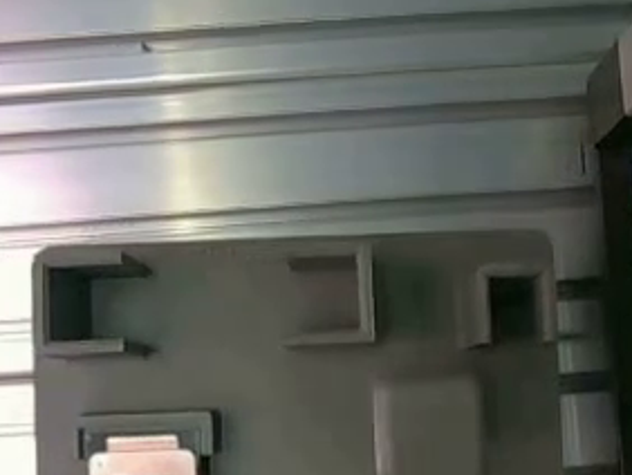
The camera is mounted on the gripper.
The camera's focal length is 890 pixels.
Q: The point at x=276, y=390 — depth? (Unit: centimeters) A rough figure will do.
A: Looks like 36 centimeters.
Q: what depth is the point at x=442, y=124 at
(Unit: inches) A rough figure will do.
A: About 15 inches.
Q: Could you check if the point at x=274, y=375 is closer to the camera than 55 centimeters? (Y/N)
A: Y
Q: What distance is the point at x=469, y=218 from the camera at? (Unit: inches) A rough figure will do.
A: 15 inches.
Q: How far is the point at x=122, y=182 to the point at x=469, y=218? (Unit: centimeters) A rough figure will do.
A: The distance is about 15 centimeters.
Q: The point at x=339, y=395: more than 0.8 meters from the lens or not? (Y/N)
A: N
